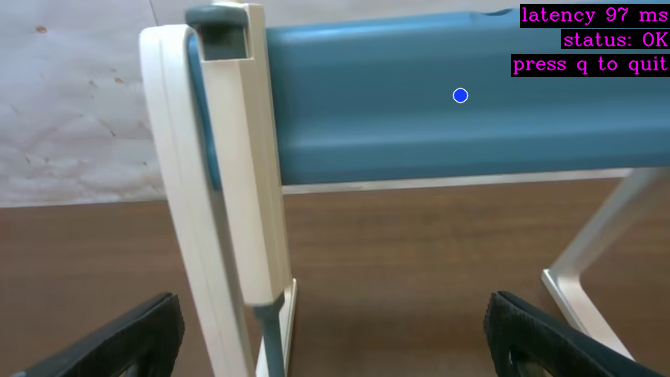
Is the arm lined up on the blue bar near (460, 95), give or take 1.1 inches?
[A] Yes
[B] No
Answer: B
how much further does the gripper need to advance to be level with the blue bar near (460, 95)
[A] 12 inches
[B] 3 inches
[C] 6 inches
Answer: B
